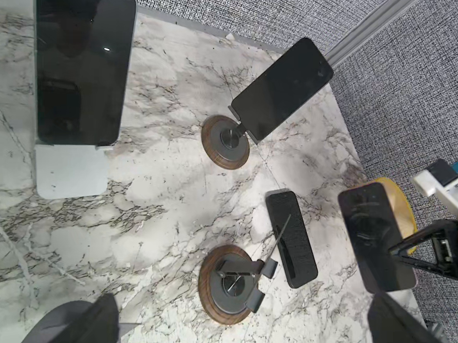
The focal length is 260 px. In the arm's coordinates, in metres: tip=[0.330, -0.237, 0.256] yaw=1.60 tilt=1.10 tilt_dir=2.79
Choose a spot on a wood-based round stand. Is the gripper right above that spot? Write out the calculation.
Wood-based round stand: pixel (222, 294)
Where the gripper would land: (102, 310)
Error right in the picture ≈ 0.136 m
Error up in the picture ≈ 0.016 m
Picture right, in the arm's axes = (cos(yaw), sin(yaw)) = (cos(1.60), sin(1.60)) = (-0.029, 1.000)
Picture up, in the arm's axes = (-sin(yaw), cos(yaw)) = (-1.000, -0.029)
Move = error right · picture right + error up · picture up = 0.136 · (-0.029, 1.000) + 0.016 · (-1.000, -0.029) = (-0.020, 0.136) m
Goal = tip + move = (0.330, -0.237) + (-0.020, 0.136) = (0.310, -0.101) m
Length of the move = √((-0.020)² + 0.136²) = 0.137 m
Lined up (within 0.02 m)? 0.137 ≥ 0.02, so no
